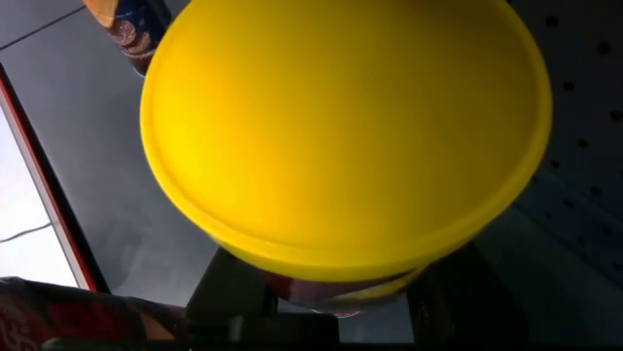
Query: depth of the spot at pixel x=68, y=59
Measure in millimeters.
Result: 383 millimeters.
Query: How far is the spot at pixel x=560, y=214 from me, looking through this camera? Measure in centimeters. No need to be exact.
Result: 22 centimeters.
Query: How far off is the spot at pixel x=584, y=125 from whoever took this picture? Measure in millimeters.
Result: 174 millimeters.
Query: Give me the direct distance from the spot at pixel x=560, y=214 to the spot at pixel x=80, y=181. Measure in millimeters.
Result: 398 millimeters.
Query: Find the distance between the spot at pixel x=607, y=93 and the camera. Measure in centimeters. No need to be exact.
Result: 16 centimeters.
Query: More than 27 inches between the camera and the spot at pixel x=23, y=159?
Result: No.
